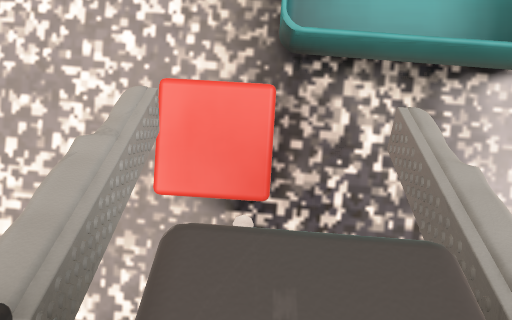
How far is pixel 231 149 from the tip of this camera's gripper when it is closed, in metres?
0.040

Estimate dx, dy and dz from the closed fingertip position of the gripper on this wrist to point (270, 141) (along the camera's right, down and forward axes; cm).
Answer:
(-0.1, 0.6, 3.5)

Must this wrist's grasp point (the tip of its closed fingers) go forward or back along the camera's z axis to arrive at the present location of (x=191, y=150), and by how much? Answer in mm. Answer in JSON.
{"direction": "forward", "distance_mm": 35}

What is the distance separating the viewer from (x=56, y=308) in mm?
87

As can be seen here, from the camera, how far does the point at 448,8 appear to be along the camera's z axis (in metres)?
0.246

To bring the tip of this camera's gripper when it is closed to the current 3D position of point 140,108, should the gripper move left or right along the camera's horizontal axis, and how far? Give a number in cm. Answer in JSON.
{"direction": "left", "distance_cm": 4.2}

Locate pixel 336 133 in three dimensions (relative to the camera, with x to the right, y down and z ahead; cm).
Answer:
(4.2, -1.4, 25.1)

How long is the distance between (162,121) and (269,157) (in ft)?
0.156

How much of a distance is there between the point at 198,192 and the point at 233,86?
0.047 metres

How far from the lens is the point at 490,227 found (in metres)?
0.107

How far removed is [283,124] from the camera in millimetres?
252

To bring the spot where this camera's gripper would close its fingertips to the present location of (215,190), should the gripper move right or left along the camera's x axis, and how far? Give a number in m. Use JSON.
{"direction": "left", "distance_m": 0.024}

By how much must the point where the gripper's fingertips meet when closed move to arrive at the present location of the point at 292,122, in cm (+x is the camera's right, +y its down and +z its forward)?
(1.2, -0.5, 8.4)

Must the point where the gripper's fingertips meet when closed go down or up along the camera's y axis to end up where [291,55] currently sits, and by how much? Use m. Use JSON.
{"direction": "up", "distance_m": 0.040}

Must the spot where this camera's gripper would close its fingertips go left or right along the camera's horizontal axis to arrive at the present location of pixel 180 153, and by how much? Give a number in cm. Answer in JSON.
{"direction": "left", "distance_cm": 3.9}

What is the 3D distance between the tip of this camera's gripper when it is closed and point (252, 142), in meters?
0.036

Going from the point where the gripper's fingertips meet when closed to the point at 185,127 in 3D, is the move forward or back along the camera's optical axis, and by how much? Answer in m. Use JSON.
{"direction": "forward", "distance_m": 0.035}

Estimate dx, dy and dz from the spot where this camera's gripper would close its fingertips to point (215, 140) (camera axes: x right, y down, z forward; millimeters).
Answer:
(-24, 6, 35)

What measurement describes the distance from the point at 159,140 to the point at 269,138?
0.046m

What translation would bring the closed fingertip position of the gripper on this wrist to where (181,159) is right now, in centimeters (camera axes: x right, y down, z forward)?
(-3.8, 1.4, 3.6)
